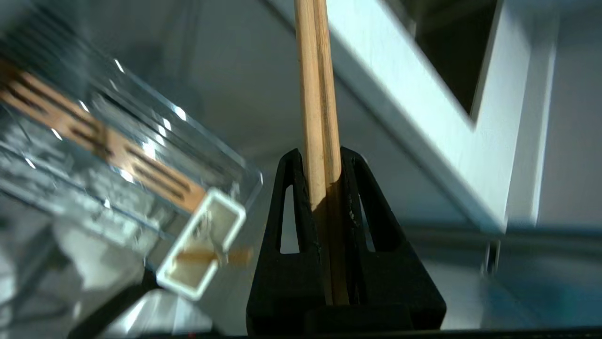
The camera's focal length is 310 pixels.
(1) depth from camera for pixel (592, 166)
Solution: approximately 48.7 cm
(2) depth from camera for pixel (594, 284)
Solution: approximately 46.1 cm
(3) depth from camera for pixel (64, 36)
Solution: approximately 47.6 cm
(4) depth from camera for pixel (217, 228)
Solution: approximately 53.5 cm
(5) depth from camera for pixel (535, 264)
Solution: approximately 52.2 cm
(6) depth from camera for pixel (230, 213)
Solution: approximately 54.3 cm
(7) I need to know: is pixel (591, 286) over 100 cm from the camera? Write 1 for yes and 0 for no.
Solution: 0
